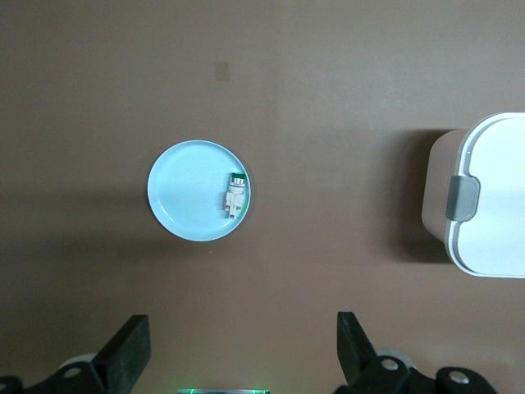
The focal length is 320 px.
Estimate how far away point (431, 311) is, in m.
0.646
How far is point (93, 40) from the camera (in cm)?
53.3
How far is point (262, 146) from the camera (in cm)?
57.5
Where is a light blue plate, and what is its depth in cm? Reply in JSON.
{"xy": [189, 180], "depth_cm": 58.2}
